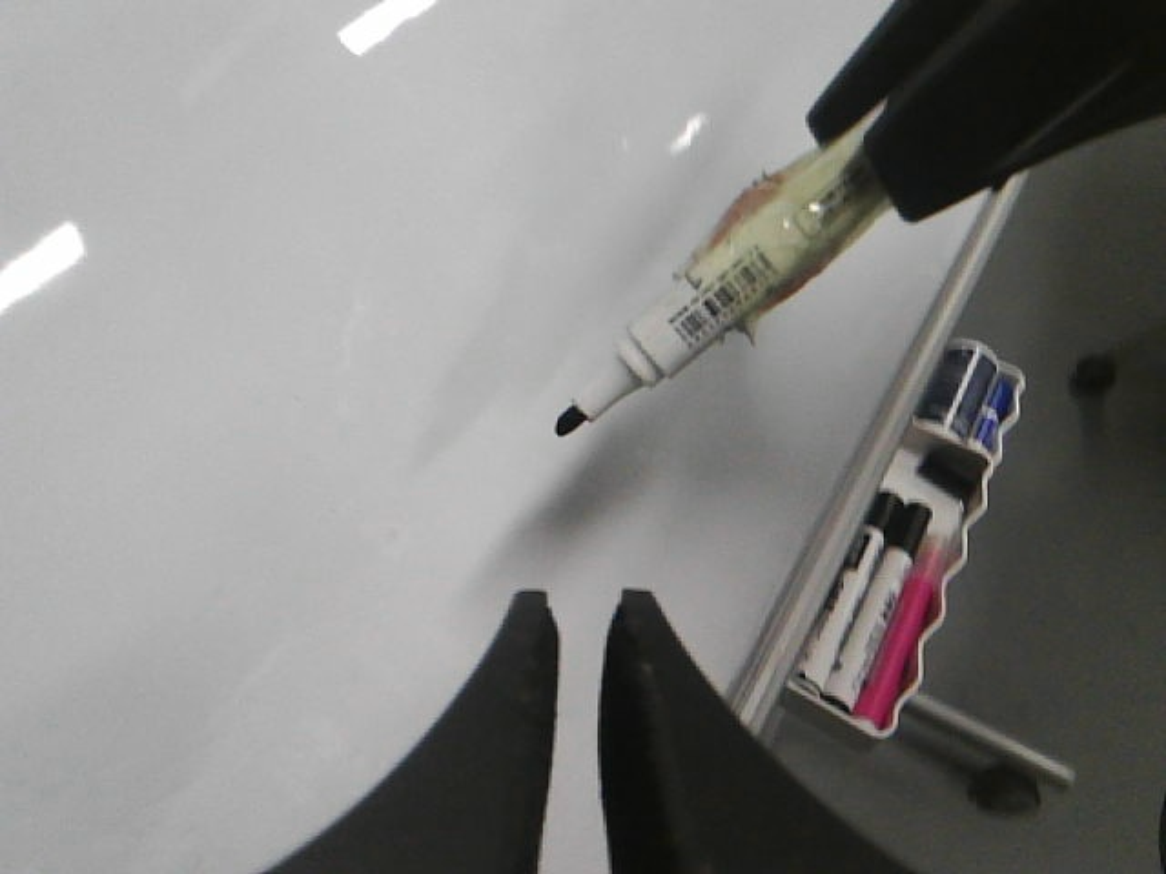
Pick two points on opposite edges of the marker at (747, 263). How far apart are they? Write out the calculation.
Physical size: about 8.6 cm
Opposite edges: (562, 435), (864, 156)
Apparent size = sqrt((864 - 562)^2 + (435 - 156)^2) = 411 px
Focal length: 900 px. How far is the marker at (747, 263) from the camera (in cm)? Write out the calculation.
Distance from the camera = focal length * physical size / apparent size = 900 * 8.6 / 411 = 18.8 cm
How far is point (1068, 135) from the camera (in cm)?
17.4
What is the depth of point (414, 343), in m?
0.213
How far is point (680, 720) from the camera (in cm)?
8.2
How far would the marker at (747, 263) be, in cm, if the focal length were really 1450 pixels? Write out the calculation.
Distance from the camera = focal length * physical size / apparent size = 1450 * 8.6 / 411 = 30.3 cm
